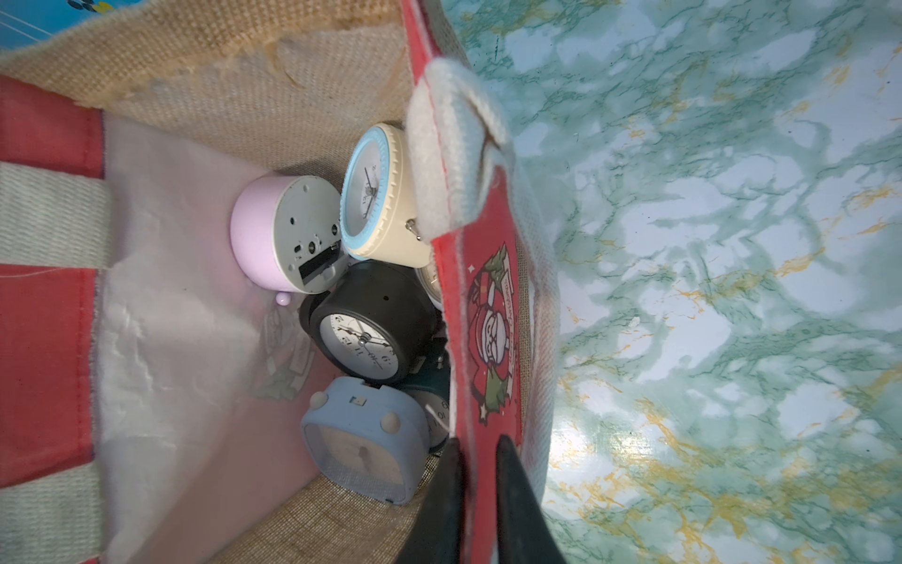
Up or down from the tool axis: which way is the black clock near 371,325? down
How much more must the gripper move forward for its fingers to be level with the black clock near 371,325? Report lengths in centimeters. 12.3 centimeters
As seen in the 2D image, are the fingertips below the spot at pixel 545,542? no
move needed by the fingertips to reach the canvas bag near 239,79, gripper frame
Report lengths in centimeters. left by 9.4 centimeters, up by 9.8 centimeters, forward by 8.8 centimeters
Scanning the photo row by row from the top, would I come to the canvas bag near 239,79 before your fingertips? yes
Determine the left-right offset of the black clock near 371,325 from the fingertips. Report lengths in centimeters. left by 6.6 centimeters
